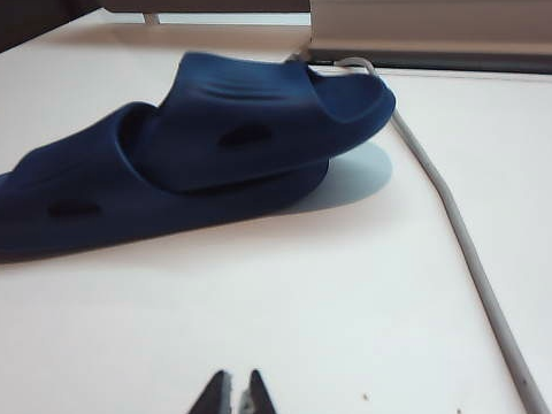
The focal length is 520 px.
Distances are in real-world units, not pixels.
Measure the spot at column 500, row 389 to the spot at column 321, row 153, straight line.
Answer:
About 0.169 m.
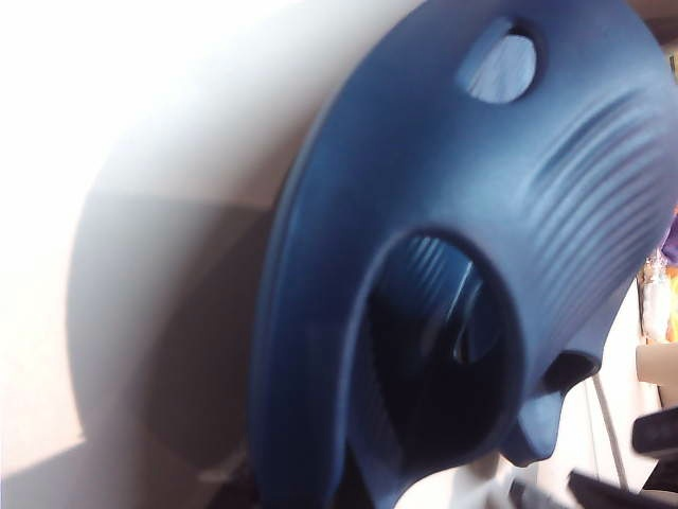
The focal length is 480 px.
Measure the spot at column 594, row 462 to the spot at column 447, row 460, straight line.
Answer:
About 0.389 m.
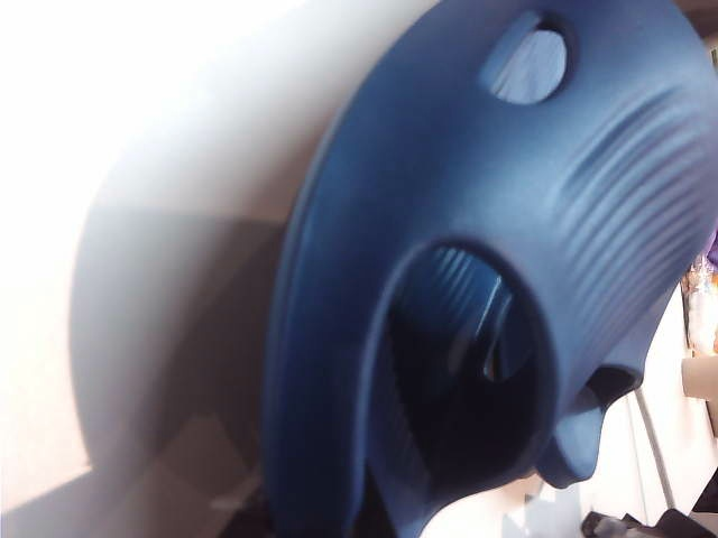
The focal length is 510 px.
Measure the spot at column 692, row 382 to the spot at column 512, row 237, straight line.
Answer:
About 0.699 m.
